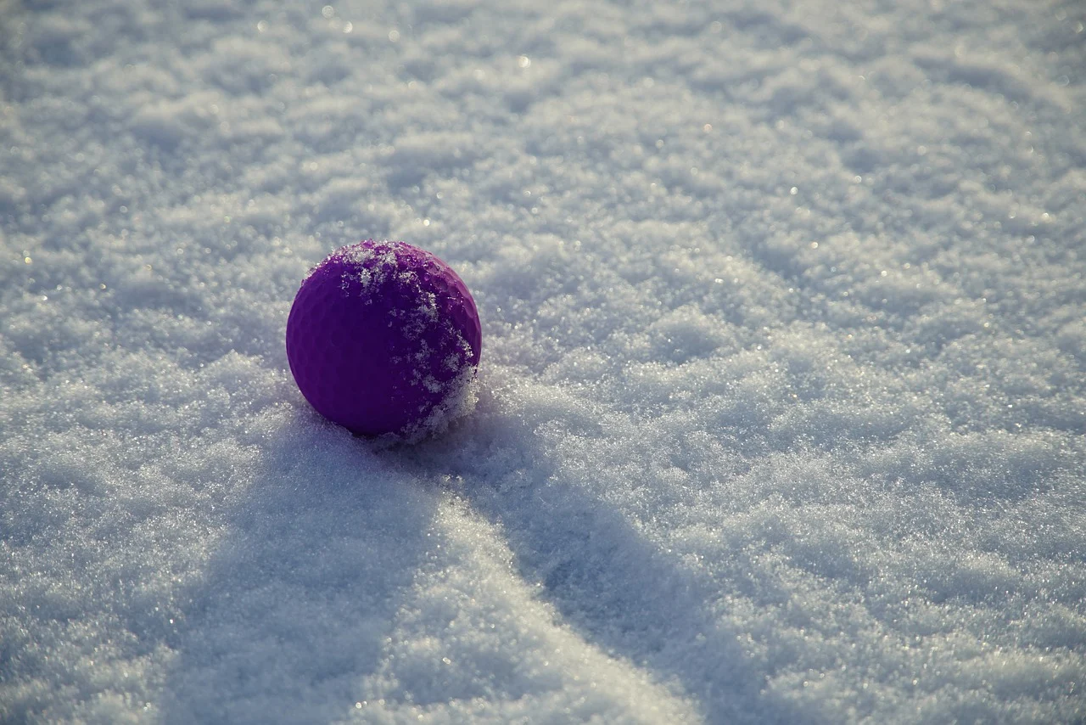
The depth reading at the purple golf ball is 23.9 cm.
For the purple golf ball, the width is 4.3 cm.
